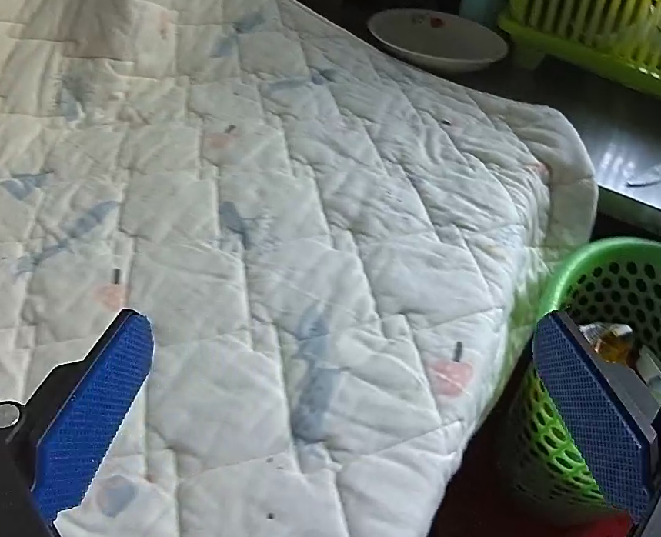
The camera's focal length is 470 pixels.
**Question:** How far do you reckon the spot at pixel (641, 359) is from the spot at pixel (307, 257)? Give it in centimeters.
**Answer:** 36.0cm

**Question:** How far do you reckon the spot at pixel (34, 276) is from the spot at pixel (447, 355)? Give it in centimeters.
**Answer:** 27.3cm

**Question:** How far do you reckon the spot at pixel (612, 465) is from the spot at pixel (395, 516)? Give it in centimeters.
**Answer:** 16.2cm

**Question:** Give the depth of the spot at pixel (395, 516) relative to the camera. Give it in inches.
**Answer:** 8.3in

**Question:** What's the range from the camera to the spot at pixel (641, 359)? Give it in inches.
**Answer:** 16.0in

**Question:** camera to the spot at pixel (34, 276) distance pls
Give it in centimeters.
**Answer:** 28.2cm

